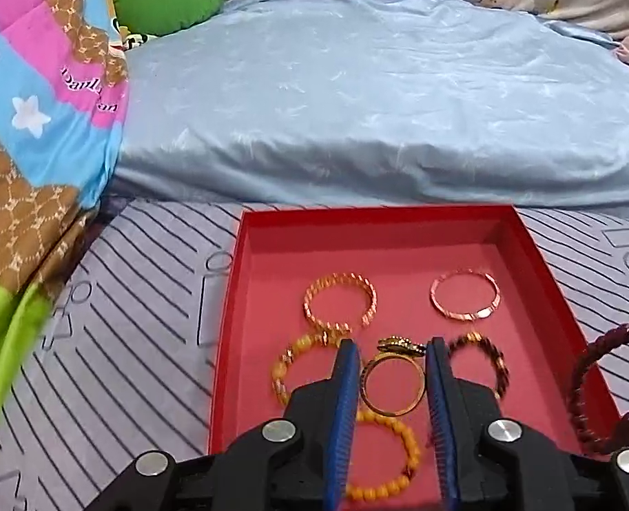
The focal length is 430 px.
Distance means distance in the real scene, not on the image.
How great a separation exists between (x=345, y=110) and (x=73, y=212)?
35.6cm

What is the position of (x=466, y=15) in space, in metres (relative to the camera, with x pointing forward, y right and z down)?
(0.923, 0.372, -0.628)

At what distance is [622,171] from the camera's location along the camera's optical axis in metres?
0.449

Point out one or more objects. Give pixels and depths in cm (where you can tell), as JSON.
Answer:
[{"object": "red tray", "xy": [266, 234], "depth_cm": 36.8}, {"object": "blue-covered bed", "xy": [425, 103], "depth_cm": 53.7}, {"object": "gold ring-shaped bangle", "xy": [390, 386]}, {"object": "striped worktop", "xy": [115, 413], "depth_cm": 27.5}]

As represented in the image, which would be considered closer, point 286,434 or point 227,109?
point 286,434

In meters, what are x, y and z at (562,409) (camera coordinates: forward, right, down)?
(0.250, 0.172, 0.113)

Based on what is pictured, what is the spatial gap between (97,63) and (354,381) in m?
0.668

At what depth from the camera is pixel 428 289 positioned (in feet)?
1.132

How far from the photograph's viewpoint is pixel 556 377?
26.8cm

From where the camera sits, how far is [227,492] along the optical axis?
6.6cm

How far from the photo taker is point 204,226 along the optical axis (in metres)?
0.421

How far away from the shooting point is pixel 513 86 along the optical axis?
603mm

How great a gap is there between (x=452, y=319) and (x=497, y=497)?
27.1 cm

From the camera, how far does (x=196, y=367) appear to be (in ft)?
0.998

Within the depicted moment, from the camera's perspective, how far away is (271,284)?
358 mm

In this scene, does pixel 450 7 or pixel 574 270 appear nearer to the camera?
pixel 574 270

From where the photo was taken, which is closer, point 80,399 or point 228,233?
point 80,399

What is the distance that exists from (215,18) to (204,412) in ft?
3.160
